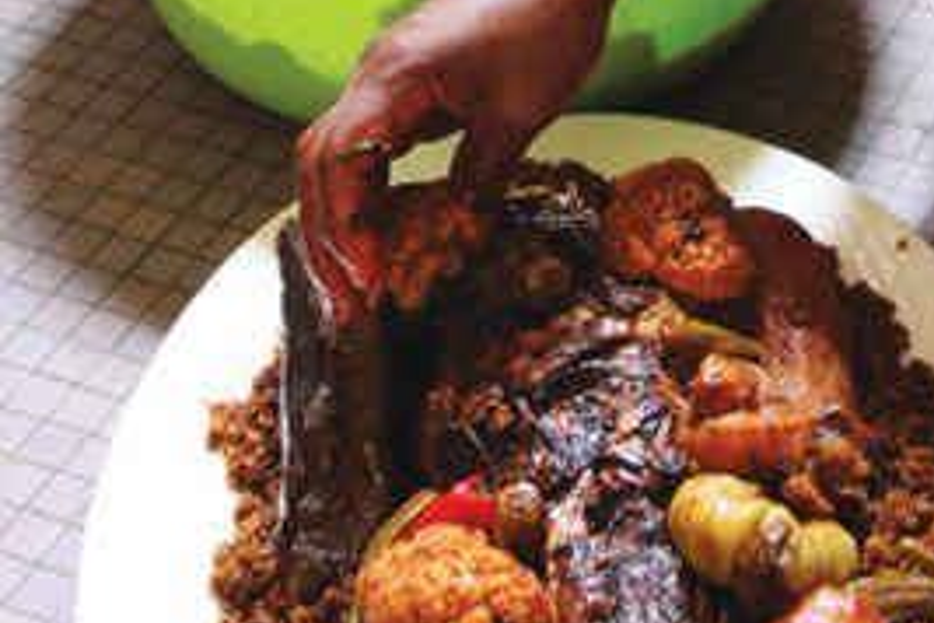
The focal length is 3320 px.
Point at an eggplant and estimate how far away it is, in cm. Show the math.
Pixel: (337, 421)
Endpoints: (288, 222), (341, 579)
Size in pixels = √((341 - 288)² + (579 - 222)²) = 361 px
Physical size ≈ 13.8 cm
Distance from the camera = focal length × physical size / size in pixels = 3320 × 13.8 / 361 = 126.9 cm
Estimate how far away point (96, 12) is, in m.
1.630
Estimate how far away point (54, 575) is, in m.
1.358
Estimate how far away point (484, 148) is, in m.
1.291
